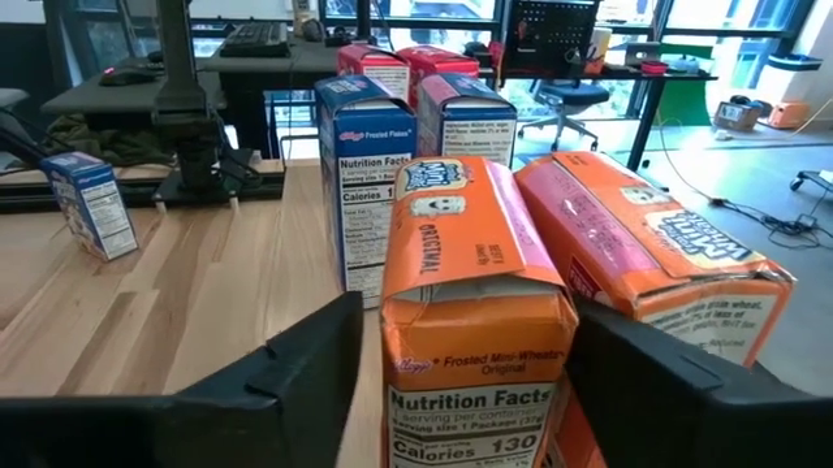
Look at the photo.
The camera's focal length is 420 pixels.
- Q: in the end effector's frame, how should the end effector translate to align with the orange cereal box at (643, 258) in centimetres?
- I'd say 3.8 cm right and 1.8 cm up.
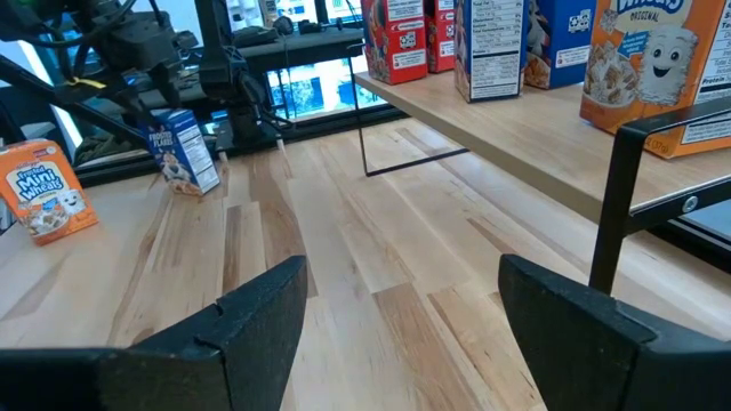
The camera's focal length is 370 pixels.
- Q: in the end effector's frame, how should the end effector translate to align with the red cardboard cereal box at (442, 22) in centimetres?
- I'd say 6.2 cm right and 10.0 cm up.
